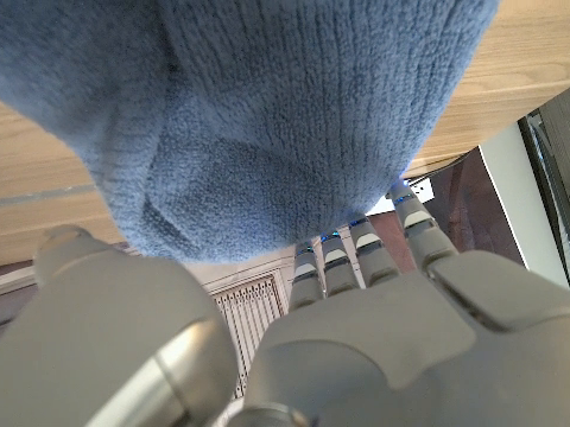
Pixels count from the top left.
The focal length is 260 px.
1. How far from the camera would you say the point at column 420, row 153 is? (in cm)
That's 40.4 cm.
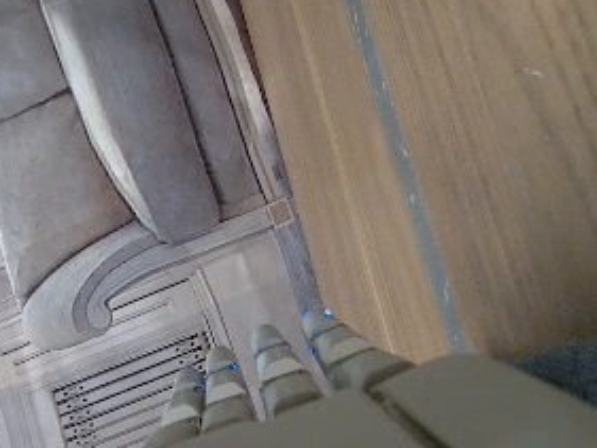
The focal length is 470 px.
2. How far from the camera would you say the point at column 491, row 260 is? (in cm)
That's 24.6 cm.
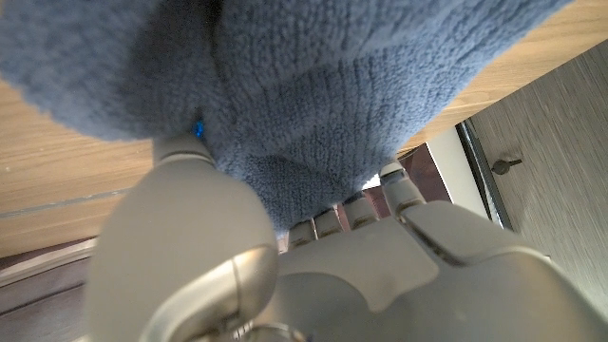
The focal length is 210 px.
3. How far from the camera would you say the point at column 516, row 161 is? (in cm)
That's 137.6 cm.
